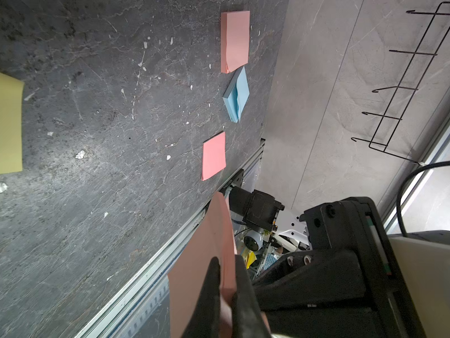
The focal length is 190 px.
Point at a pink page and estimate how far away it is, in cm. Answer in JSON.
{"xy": [215, 146], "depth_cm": 37.0}
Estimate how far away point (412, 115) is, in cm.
51.2
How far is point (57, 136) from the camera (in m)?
0.141
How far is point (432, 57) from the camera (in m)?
0.458
